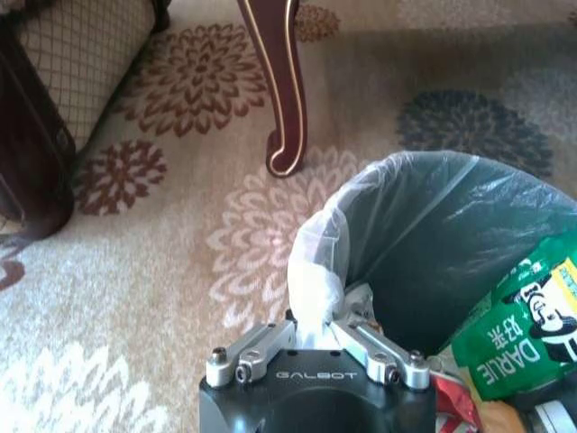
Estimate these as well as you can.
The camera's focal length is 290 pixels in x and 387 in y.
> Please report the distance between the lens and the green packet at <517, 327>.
about 205 mm
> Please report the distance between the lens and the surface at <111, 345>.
about 488 mm
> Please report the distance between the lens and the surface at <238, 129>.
about 813 mm
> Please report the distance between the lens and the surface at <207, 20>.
about 1204 mm
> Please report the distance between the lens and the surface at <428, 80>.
about 905 mm
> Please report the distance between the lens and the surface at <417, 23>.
about 1107 mm
